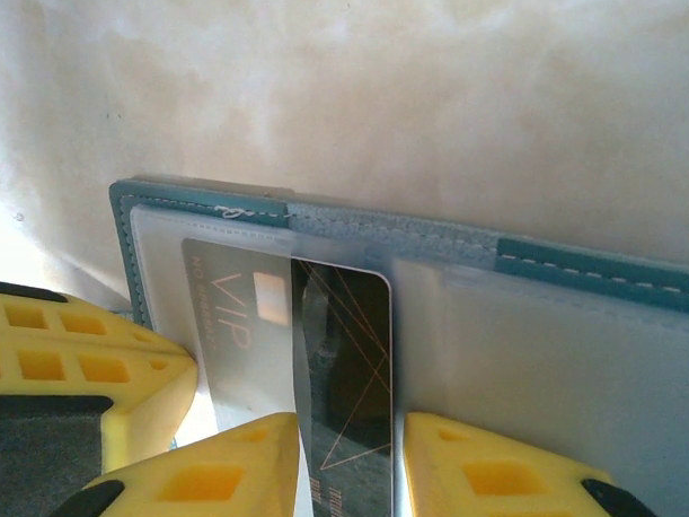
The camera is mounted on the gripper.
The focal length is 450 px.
### what is distance between the black card near <345, 362> and the spot at pixel <228, 279>
Measure in centimetres. Answer in JSON.
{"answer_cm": 3.4}

### I need to know which of the spot at pixel <33, 349> and the spot at pixel <616, 211> is farther from the camera. Answer in JSON.
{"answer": "spot at pixel <33, 349>"}

### What distance separates the spot at pixel <511, 355> from the camera? Measure in centimetres. Answer in JSON.
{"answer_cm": 7.7}

### Please tell me the depth of the black card near <345, 362> as seen from the camera. Measure in centimetres. Answer in JSON.
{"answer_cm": 9.3}

